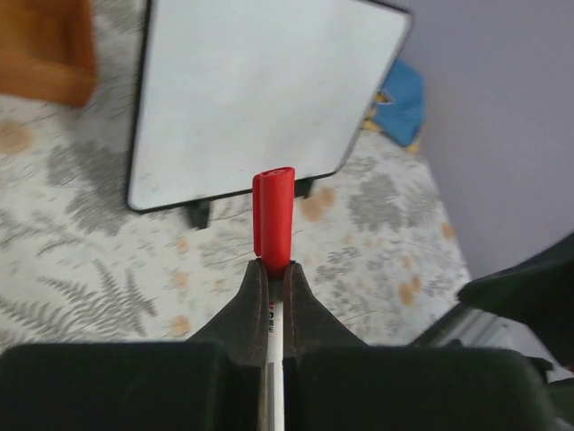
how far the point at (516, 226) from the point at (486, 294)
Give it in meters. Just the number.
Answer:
0.581
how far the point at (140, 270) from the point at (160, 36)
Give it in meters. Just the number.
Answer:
0.197
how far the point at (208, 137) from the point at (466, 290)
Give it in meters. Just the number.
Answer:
0.232
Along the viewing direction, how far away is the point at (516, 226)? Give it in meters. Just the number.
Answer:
0.739
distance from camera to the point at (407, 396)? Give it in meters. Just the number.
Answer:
0.031
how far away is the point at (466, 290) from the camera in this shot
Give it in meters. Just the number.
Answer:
0.245
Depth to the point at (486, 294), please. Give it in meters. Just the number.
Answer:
0.249
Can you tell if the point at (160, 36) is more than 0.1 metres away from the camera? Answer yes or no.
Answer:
yes
